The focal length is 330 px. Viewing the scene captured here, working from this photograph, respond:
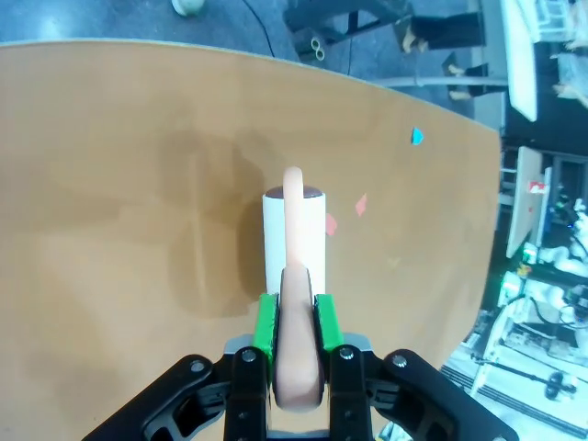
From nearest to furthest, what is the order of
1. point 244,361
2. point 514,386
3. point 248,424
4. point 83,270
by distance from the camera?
point 248,424 → point 244,361 → point 83,270 → point 514,386

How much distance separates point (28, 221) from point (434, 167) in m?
0.501

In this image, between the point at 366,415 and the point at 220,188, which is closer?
the point at 366,415

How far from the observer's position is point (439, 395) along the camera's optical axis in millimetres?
86

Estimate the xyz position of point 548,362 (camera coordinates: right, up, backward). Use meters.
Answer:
(3.354, -1.784, -3.178)

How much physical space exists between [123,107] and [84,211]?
0.067m

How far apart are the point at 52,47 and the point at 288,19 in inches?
50.67

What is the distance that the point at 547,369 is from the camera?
121.87 inches

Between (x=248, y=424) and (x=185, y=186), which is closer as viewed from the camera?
(x=248, y=424)

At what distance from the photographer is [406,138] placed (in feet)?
1.322

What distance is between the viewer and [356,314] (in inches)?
15.36

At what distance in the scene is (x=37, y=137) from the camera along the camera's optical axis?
0.144 m

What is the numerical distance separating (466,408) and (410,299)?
1.457 feet

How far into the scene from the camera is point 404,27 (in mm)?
1690

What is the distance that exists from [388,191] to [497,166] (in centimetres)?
60.1

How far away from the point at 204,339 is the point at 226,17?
1.136 metres

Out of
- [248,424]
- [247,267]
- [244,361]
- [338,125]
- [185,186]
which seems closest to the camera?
[248,424]

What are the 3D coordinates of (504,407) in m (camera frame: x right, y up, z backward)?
(2.357, -2.009, -2.767)

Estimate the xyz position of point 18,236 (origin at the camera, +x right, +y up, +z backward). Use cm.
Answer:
(-15.7, -0.6, -14.5)

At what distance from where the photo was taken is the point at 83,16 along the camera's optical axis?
0.688 metres

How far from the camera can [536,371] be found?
124.33 inches

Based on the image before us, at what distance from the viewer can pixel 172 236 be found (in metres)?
0.216

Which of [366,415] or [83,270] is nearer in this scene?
[366,415]
